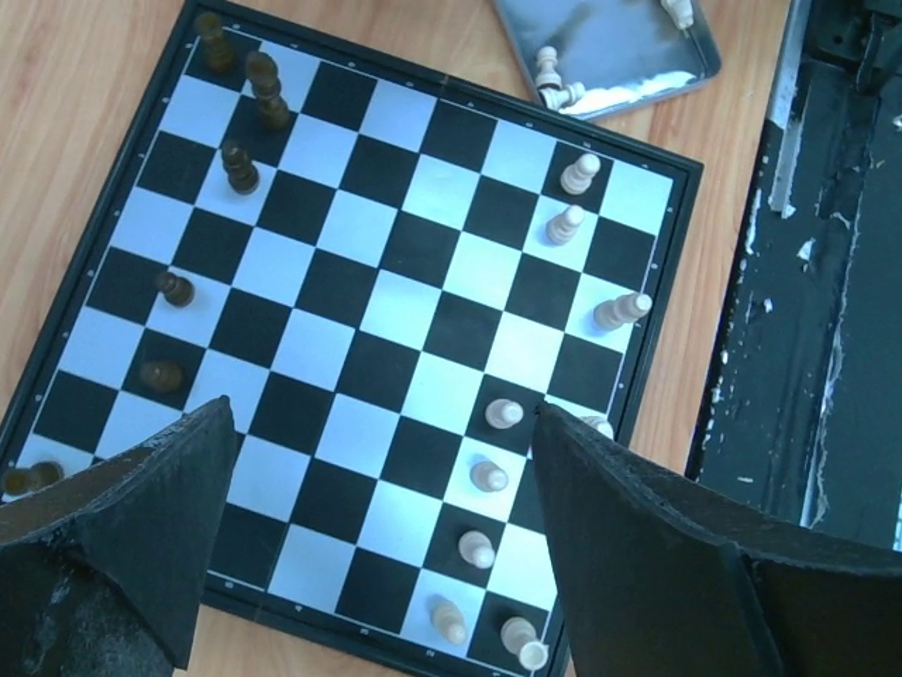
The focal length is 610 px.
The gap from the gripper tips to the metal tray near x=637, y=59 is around thirty-four centimetres.
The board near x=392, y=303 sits nineteen centimetres from the gripper's fingertips.
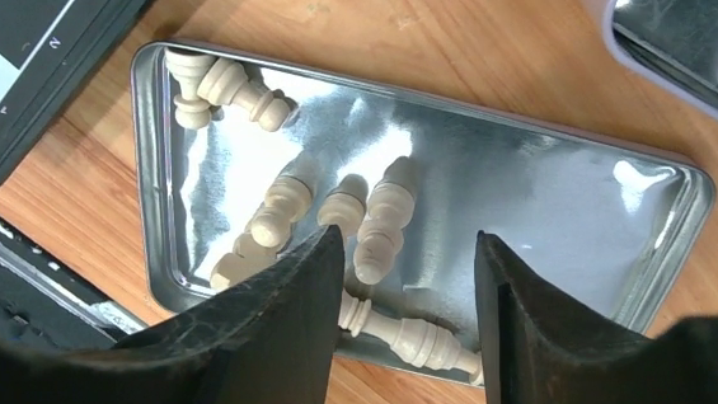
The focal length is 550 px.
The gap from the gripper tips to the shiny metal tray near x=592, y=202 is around eight centimetres.
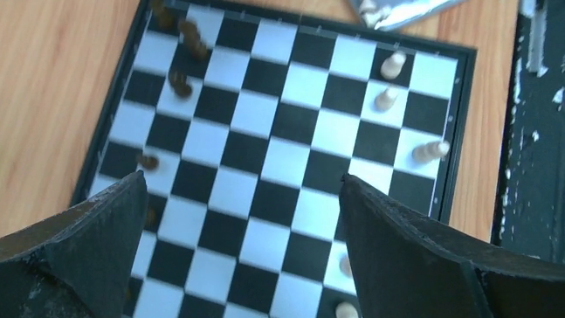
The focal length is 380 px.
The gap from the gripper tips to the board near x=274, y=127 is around nineteen centimetres.
